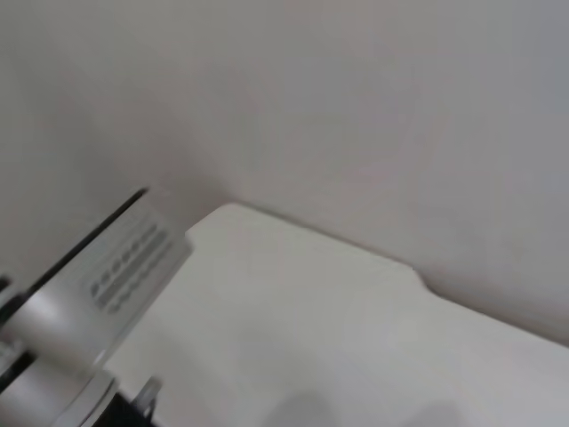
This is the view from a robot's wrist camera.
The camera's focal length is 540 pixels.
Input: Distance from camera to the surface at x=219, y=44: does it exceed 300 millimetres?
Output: Yes.
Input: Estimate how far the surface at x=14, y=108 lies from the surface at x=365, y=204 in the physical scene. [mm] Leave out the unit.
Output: 739
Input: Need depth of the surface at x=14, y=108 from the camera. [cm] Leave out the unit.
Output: 99.1
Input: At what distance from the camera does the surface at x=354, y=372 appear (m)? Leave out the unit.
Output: 0.503
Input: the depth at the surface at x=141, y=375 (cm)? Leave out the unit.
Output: 60.9
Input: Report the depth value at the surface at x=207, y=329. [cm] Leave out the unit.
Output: 63.5
